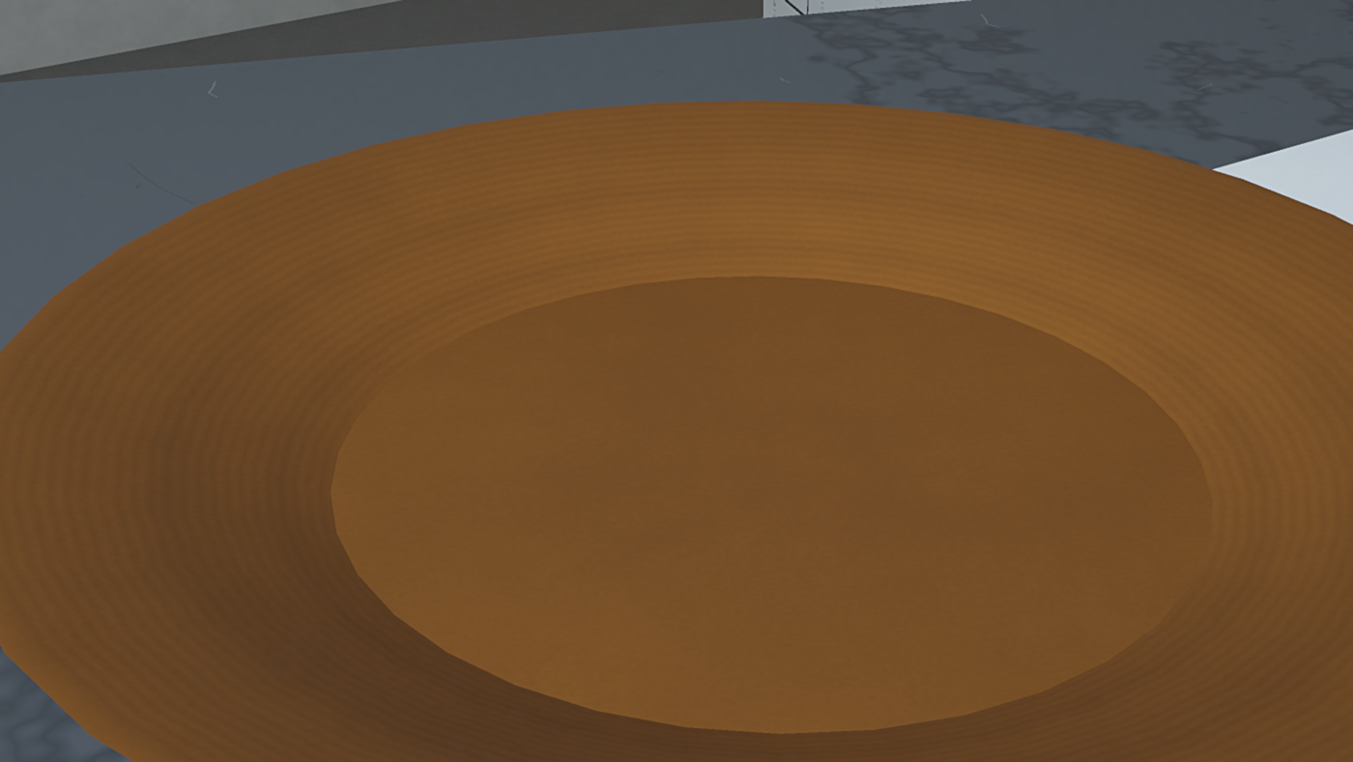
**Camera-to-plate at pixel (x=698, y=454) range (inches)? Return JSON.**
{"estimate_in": 9.8}

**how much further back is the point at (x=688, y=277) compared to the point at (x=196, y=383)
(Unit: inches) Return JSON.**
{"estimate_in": 1.9}

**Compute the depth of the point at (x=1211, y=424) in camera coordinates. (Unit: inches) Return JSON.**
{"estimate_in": 9.9}

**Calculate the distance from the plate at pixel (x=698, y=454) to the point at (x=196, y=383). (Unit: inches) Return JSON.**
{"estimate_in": 2.7}

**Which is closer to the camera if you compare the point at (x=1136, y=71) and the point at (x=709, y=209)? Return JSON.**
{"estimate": "point at (x=709, y=209)"}

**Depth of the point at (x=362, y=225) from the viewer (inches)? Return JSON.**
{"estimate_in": 11.6}

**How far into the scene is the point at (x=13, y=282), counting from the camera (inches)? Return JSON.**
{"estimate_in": 12.1}

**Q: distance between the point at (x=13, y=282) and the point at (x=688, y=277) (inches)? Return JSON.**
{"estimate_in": 4.5}

